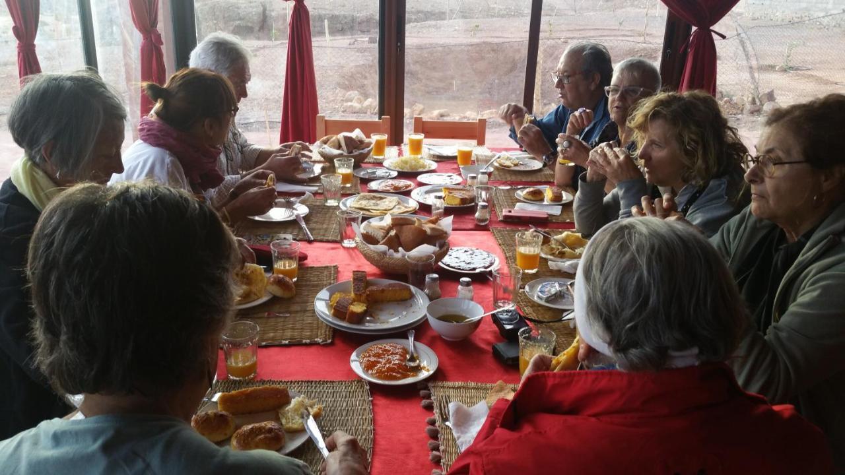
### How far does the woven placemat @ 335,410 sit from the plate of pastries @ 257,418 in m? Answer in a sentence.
My estimate is 0.16 m.

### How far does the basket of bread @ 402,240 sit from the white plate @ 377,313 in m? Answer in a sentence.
My estimate is 0.33 m.

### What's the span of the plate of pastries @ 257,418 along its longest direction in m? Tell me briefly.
close to 0.26 m

